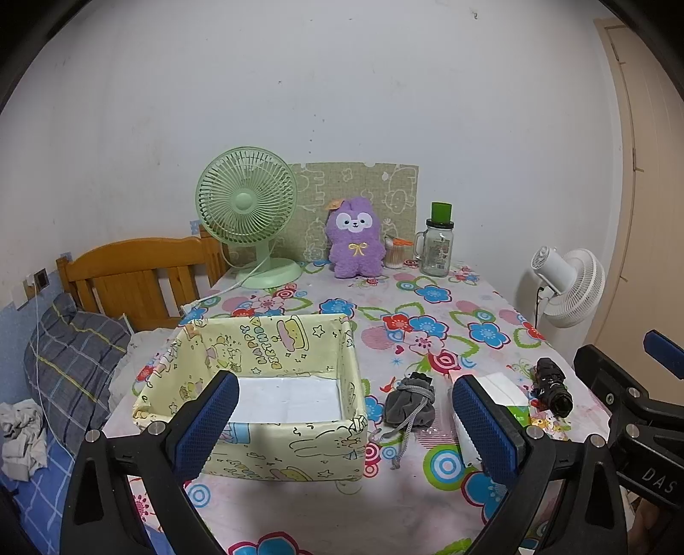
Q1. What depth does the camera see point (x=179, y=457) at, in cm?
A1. About 5.6 cm.

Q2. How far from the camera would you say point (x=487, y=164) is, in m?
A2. About 0.646 m.

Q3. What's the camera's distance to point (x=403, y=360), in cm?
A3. Its depth is about 37.0 cm.

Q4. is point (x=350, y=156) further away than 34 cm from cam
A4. yes

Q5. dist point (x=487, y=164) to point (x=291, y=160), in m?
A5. approx 0.585 m

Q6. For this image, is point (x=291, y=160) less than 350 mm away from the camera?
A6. no

